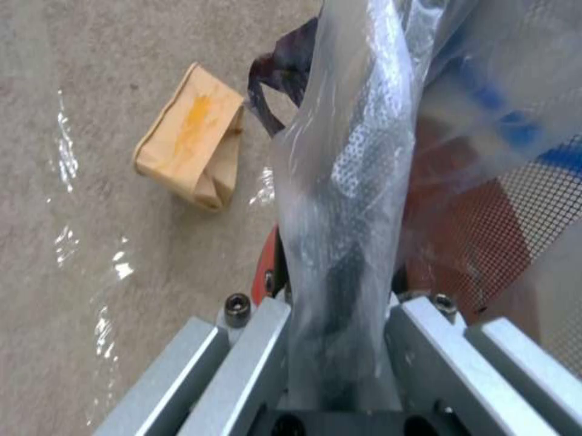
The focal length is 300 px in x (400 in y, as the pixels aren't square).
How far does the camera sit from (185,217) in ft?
1.360

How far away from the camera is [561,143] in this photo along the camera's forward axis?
0.504ft

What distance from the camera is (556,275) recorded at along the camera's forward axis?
173 mm

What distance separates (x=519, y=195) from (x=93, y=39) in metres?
0.569

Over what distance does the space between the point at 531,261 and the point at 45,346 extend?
48.2 centimetres

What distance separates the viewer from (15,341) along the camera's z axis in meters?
0.346

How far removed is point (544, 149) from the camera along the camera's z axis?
15.6 centimetres

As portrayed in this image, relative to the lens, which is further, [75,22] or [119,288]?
[75,22]

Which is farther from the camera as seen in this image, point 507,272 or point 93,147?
point 93,147

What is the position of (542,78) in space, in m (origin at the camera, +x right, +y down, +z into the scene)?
(0.120, -0.050, 0.140)

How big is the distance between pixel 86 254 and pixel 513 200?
452 mm

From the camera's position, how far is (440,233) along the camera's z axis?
212 mm

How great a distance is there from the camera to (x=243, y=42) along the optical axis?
0.505 m

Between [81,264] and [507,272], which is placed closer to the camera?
[507,272]

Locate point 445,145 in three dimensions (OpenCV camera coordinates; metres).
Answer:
(0.089, -0.031, 0.169)

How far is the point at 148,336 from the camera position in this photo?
1.212ft

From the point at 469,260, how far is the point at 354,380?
15.8 cm
